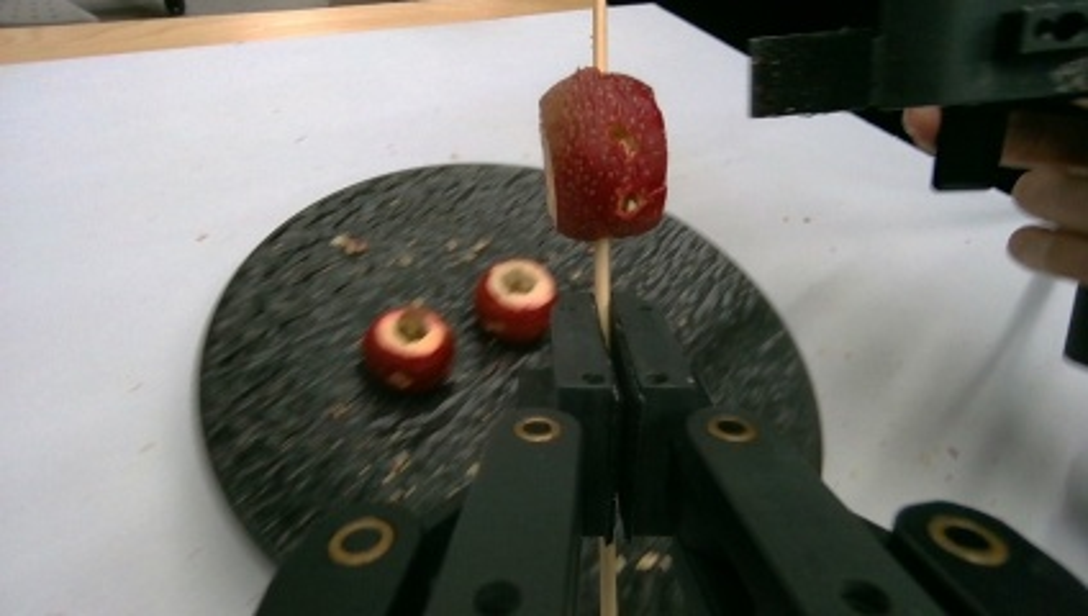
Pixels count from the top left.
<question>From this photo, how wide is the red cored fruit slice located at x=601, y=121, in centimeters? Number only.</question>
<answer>1.9</answer>
